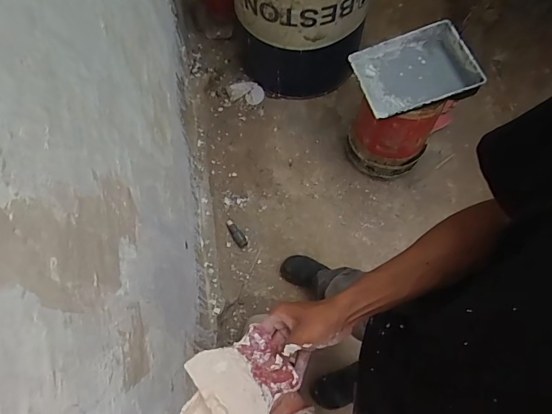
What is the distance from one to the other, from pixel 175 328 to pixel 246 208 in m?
0.794

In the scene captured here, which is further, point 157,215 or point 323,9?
point 323,9

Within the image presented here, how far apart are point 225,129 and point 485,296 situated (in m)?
1.584

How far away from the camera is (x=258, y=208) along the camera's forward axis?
5.691 ft

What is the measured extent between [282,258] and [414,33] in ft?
3.277

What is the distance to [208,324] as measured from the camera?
1379 millimetres

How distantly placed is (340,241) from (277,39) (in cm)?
90.0

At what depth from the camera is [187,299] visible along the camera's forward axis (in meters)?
1.138

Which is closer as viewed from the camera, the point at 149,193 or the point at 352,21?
the point at 149,193

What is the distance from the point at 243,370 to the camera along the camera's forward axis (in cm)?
49.0

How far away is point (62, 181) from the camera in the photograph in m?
0.542

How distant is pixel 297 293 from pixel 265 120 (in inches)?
33.77

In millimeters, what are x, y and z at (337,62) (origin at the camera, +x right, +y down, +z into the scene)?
(282, -665, 1807)

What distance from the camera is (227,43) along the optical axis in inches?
83.56

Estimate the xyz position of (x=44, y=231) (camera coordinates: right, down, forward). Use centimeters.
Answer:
(-28.2, 2.9, 47.7)

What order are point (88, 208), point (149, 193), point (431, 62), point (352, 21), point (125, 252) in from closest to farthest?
point (88, 208) → point (125, 252) → point (149, 193) → point (431, 62) → point (352, 21)

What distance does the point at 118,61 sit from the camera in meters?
0.845

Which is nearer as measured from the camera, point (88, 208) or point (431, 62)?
point (88, 208)

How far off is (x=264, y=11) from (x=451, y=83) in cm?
76.8

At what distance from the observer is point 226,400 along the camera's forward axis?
473 millimetres

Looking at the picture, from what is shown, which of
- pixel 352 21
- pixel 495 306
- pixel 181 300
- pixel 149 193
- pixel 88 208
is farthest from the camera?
pixel 352 21

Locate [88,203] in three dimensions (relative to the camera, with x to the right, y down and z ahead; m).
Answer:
(-0.287, -0.006, 0.600)

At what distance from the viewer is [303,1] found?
145.9 centimetres
